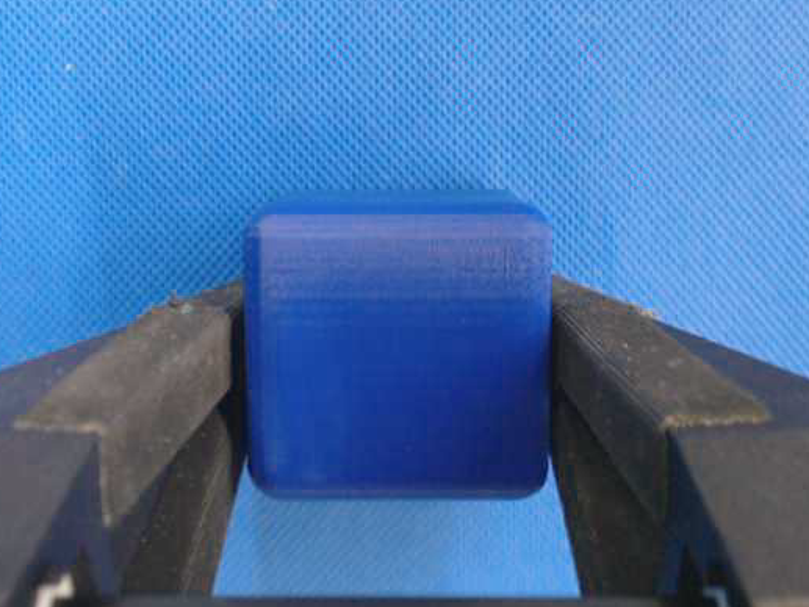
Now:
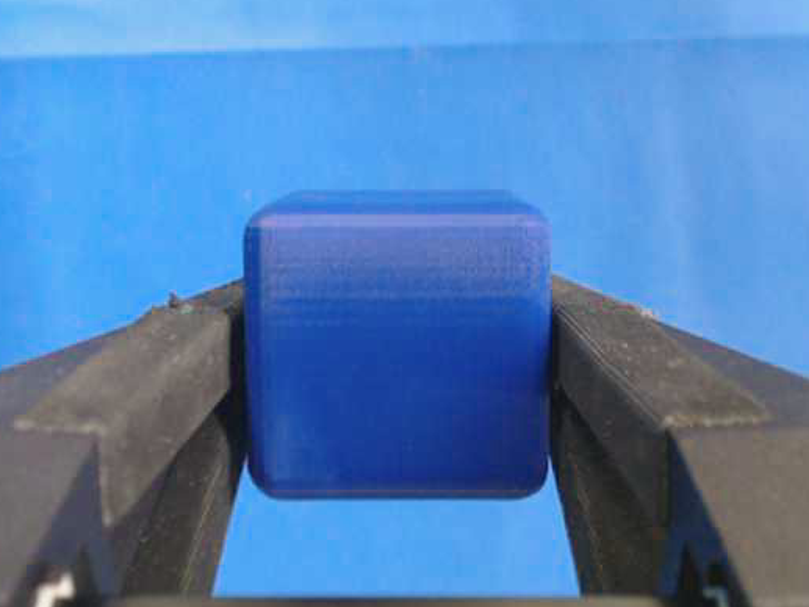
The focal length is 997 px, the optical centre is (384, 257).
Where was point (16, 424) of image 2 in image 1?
on the gripper
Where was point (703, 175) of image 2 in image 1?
out of view
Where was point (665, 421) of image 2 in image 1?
on the gripper
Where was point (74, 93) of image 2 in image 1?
out of view
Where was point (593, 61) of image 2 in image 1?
out of view
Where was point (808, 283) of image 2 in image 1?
out of view
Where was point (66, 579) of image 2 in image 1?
on the gripper
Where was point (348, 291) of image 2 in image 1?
moved
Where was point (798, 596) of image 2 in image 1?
on the gripper
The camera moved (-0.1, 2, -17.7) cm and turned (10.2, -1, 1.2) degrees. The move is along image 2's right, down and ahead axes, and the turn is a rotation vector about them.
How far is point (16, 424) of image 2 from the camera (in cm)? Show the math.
Same point in image 1: it moves with the camera, so can't triangulate
Depth by eye ≈ 9.6 cm
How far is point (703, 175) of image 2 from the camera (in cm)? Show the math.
Same point in image 1: out of view, so can't triangulate
Depth by eye ≈ 34.1 cm
